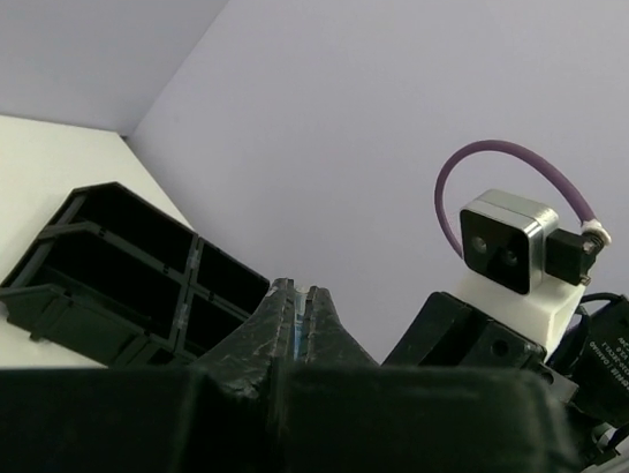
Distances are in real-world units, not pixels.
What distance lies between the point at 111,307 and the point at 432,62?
1.936ft

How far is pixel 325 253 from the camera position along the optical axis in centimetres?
80.9

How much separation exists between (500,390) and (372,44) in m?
0.79

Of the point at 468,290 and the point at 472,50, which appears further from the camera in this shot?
the point at 472,50

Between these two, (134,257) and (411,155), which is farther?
(411,155)

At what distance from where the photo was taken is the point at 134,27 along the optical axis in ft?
2.39

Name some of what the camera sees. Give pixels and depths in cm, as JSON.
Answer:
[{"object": "rigid black plastic tray", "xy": [90, 209], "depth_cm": 63.6}]

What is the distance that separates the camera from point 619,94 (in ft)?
2.05

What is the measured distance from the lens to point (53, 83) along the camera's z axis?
2.332 feet

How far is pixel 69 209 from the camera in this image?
59.0 cm

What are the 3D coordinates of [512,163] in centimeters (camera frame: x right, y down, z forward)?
(30.1, -11.1, 68.3)

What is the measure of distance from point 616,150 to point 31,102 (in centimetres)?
88.0

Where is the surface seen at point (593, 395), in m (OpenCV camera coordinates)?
(0.157, 0.089, 0.247)

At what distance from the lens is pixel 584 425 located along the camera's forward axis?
0.28 meters

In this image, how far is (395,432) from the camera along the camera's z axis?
0.101 ft

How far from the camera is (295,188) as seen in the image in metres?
0.82

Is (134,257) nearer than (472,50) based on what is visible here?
Yes

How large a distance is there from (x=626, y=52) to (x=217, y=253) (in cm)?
65.0
